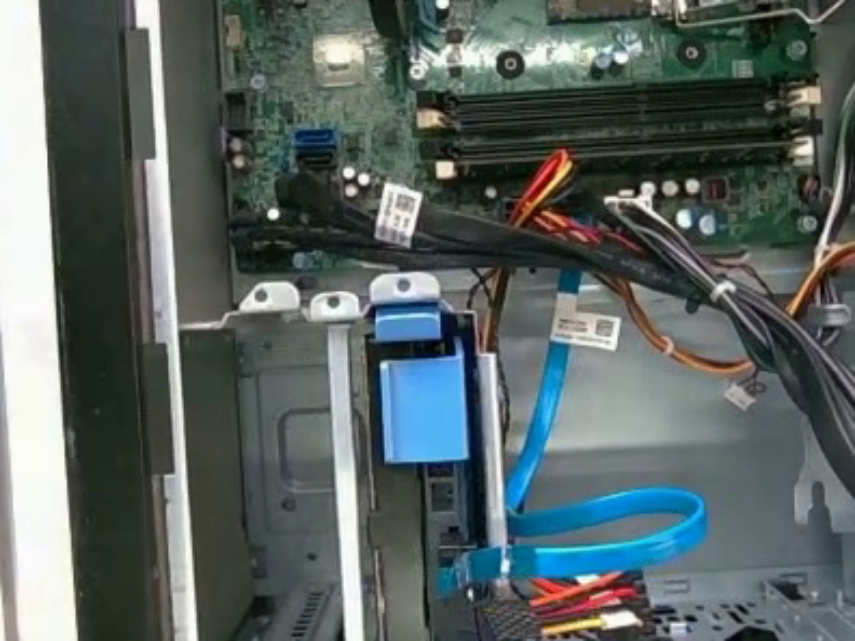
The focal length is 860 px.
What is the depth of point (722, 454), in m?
0.370
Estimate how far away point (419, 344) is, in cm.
21.8
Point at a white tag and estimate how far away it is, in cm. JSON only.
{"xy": [400, 203], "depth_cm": 28.0}
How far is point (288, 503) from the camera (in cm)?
37.0
